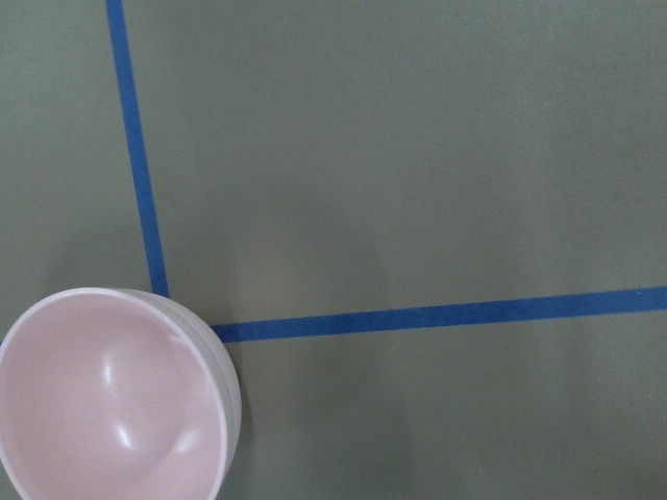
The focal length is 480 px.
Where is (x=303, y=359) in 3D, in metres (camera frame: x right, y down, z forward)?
(-0.015, 0.058, 0.248)

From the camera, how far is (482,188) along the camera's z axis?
0.221 meters

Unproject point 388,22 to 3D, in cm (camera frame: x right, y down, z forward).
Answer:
(2.5, -10.5, 22.3)

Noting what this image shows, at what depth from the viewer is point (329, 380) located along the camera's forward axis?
245 mm

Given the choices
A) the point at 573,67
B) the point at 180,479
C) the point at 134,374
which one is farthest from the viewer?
the point at 134,374

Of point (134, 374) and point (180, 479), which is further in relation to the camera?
point (134, 374)

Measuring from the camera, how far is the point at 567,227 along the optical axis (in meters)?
0.214

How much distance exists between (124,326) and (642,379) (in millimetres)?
252

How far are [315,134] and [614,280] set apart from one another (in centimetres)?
15.2

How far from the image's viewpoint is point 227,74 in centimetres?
24.3

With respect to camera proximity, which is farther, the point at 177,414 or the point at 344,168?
the point at 177,414

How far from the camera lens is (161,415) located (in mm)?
258

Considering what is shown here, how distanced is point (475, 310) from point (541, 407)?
5.4 centimetres

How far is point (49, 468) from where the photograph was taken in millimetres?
233

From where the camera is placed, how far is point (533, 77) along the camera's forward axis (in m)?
0.212

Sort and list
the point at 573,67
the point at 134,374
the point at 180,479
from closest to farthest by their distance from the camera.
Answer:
1. the point at 573,67
2. the point at 180,479
3. the point at 134,374

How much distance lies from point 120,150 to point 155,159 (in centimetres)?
2.2

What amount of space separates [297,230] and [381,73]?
8.6 cm

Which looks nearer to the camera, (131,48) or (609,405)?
(609,405)

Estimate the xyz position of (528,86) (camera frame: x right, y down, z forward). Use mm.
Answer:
(86, -71, 213)

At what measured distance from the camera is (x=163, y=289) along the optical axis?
263 mm

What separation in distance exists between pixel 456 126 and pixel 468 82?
20 millimetres

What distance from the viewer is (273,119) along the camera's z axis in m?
0.240
